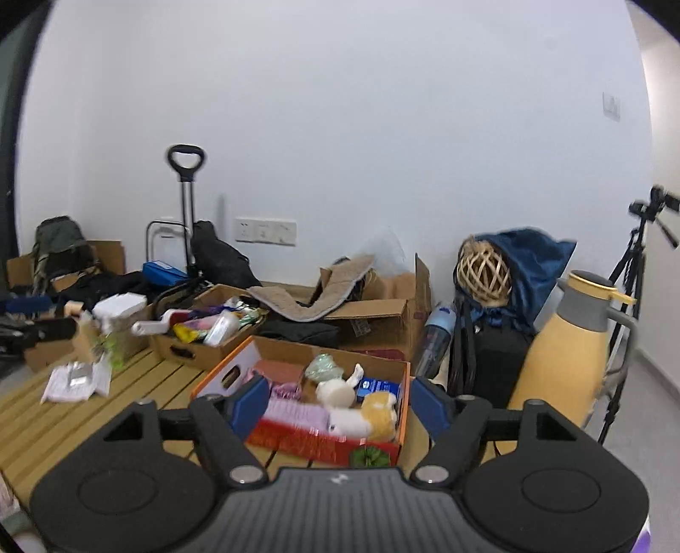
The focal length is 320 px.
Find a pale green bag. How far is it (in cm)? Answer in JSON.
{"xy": [323, 367], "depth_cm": 58.1}
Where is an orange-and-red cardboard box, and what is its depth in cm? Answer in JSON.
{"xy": [314, 443], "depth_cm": 41.2}
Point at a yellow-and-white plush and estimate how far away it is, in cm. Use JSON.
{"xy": [376, 414], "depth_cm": 46.6}
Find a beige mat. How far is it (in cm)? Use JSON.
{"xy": [331, 293], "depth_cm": 78.7}
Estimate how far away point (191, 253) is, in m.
0.988
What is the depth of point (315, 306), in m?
0.745
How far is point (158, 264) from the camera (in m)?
1.230
